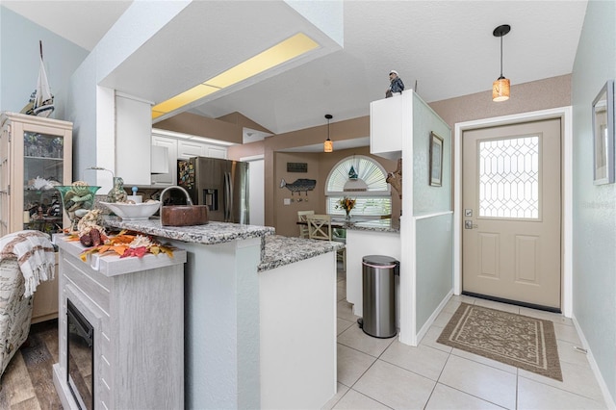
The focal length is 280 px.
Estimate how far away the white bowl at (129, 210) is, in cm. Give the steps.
Edges: (99, 203), (160, 202)
True size ~ 33.2 cm
Size in pixels = sqrt((160 - 99)**2 + (203 - 202)**2) = 61 px
Distance = focal length * true size / size in pixels = 280 * 33.2 / 61 = 152.4 cm
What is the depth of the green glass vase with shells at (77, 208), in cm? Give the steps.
Edges: (76, 181), (76, 229)
True size ~ 29.6 cm
Size in pixels = 229 - 181 = 48 px
Distance = focal length * true size / size in pixels = 280 * 29.6 / 48 = 172.7 cm
